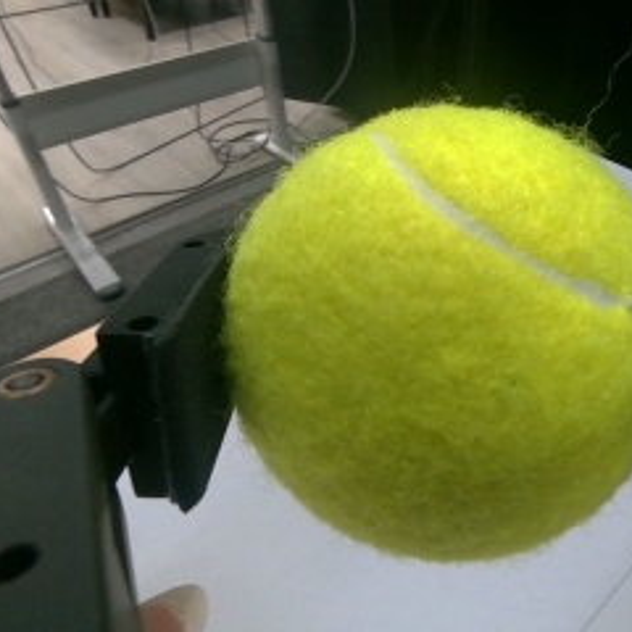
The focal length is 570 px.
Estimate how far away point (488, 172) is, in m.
0.07
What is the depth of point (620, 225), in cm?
7.8
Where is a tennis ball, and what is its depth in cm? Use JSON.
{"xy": [448, 333], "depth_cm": 7.1}
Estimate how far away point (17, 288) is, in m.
1.52
